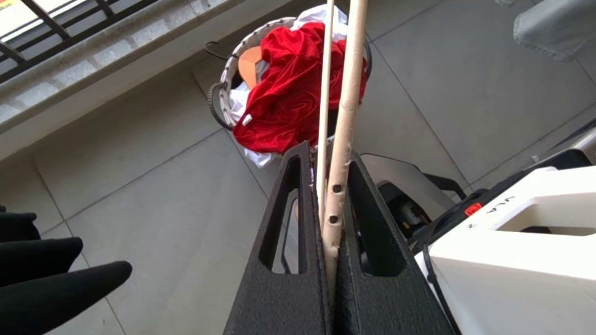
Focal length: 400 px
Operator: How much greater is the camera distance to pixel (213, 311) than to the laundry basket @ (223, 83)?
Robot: About 0.26 metres
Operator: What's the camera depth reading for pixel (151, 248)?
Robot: About 1.30 metres
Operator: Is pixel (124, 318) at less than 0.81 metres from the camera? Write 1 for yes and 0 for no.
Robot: 0
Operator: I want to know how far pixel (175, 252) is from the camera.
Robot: About 1.30 metres
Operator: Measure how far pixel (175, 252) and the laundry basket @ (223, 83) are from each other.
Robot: About 0.60 metres
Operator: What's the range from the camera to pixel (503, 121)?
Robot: About 1.41 metres
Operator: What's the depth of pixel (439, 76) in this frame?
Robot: About 1.41 metres
